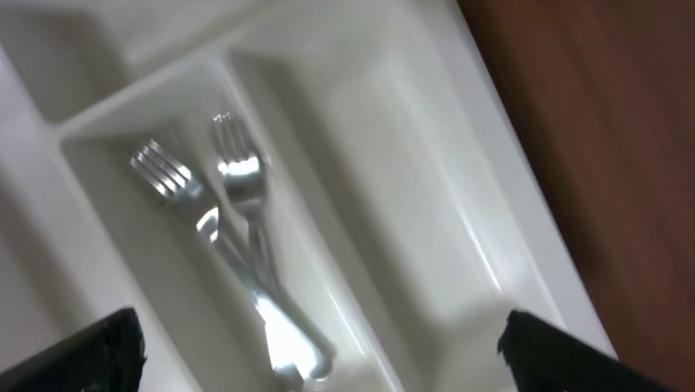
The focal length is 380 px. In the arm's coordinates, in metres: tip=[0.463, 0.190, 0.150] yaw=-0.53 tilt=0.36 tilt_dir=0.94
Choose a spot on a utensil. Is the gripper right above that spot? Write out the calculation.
Utensil: at (241, 168)
Going straight down, the gripper lands at: (315, 238)
Gap right in the image ≈ -0.049 m
Gap up in the image ≈ 0.040 m
Image right, in the arm's axes = (cos(yaw), sin(yaw)) = (cos(-0.53), sin(-0.53)) = (0.863, -0.506)
Image up, in the arm's axes = (-sin(yaw), cos(yaw)) = (0.506, 0.863)
Move = gap right × image right + gap up × image up = -0.049 × (0.863, -0.506) + 0.040 × (0.506, 0.863) = (-0.022, 0.059) m
New position = tip + move = (0.463, 0.190) + (-0.022, 0.059) = (0.441, 0.249) m
Distance to move = √((-0.022)² + 0.059²) = 0.063 m
Lined up (within 0.02 m)? 0.063 ≥ 0.02, so no
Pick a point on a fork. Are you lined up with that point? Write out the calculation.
Fork: at (296, 353)
Going straight down, the gripper lands at: (315, 238)
Gap right in the image ≈ -0.013 m
Gap up in the image ≈ -0.090 m
Image right, in the arm's axes = (cos(yaw), sin(yaw)) = (cos(-0.53), sin(-0.53)) = (0.863, -0.506)
Image up, in the arm's axes = (-sin(yaw), cos(yaw)) = (0.506, 0.863)
Move = gap right × image right + gap up × image up = -0.013 × (0.863, -0.506) + (-0.090) × (0.506, 0.863) = (-0.057, -0.071) m
New position = tip + move = (0.463, 0.190) + (-0.057, -0.071) = (0.406, 0.119) m
Distance to move = √((-0.057)² + (-0.071)²) = 0.091 m
Lined up (within 0.02 m)? 0.091 ≥ 0.02, so no
